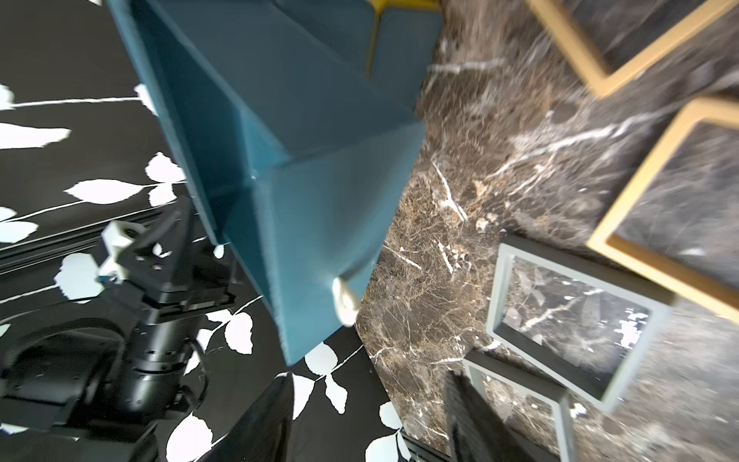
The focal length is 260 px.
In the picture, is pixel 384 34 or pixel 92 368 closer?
pixel 384 34

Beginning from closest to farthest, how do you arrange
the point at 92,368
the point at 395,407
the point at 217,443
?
the point at 92,368 → the point at 217,443 → the point at 395,407

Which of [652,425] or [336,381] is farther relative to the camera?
[336,381]

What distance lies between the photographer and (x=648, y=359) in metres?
0.19

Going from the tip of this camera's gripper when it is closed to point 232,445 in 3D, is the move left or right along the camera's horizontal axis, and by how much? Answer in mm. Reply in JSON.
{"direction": "left", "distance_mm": 34}

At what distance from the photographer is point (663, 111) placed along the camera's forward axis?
0.15 m

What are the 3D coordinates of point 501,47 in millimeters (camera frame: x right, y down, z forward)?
(105, -138, 201)

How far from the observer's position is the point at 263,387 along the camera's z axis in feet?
1.97

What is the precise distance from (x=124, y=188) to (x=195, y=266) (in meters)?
0.41

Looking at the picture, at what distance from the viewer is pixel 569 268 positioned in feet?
0.65

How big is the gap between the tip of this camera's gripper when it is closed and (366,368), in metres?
0.66

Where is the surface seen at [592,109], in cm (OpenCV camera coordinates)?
(15.1, -7.9, 17.2)

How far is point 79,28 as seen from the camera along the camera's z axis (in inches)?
11.87

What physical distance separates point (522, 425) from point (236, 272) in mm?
381

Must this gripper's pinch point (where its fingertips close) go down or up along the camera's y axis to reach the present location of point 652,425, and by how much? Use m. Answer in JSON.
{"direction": "down", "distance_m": 0.089}

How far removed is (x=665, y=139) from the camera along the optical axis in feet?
0.46

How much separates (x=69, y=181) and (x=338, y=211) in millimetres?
621

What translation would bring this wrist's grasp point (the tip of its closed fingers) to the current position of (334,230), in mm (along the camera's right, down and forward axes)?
(-14, -53, 14)

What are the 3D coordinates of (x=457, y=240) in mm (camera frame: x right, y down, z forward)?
(106, 3, 301)

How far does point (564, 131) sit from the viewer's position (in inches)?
7.37

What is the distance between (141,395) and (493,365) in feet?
1.19

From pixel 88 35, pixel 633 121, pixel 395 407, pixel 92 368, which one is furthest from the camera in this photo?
pixel 395 407

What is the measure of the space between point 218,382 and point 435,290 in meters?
0.53

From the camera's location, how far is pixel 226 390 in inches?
22.60

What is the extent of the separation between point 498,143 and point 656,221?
4.53 inches

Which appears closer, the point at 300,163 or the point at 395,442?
the point at 300,163

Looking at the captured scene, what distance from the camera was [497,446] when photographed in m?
0.06
